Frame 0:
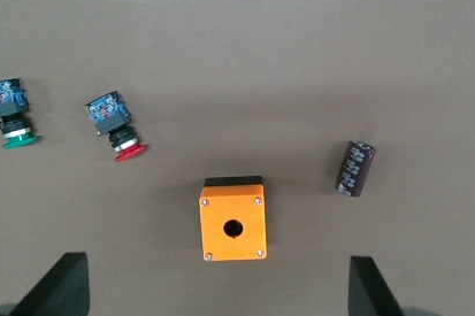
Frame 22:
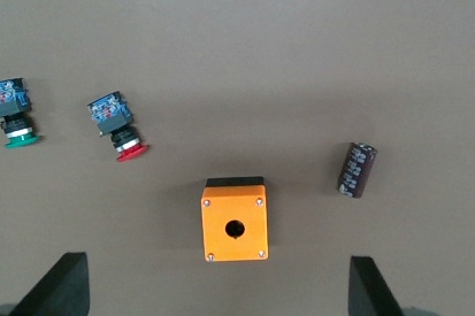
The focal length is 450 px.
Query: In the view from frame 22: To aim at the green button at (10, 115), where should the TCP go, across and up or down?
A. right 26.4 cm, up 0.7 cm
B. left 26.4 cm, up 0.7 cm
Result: B. left 26.4 cm, up 0.7 cm
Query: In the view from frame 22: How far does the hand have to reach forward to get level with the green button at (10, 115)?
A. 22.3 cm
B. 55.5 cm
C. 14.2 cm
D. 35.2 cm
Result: D. 35.2 cm
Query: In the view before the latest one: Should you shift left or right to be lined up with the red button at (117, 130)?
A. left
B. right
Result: A. left
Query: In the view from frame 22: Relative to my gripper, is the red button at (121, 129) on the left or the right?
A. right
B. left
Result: B. left
